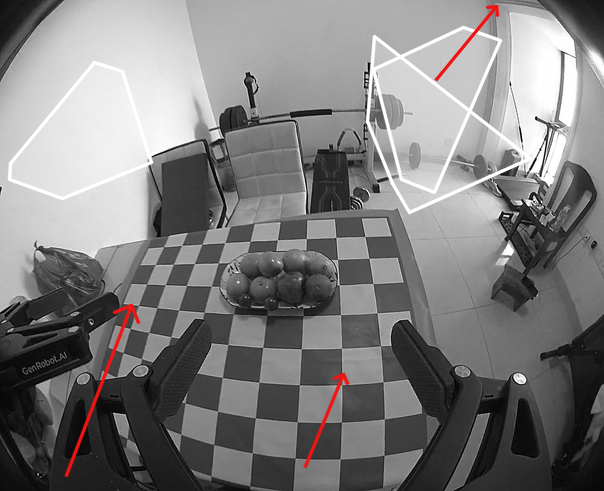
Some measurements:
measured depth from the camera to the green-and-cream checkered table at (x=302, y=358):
0.429 metres
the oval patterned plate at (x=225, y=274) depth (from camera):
0.552 metres
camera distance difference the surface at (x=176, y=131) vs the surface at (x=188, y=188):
0.250 metres
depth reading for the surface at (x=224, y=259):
0.620 metres
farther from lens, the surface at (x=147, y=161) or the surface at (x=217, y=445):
The surface at (x=147, y=161)
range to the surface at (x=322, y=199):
1.681 metres
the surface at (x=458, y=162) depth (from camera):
2.039 metres
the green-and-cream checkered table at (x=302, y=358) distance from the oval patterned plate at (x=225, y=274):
0.275 metres
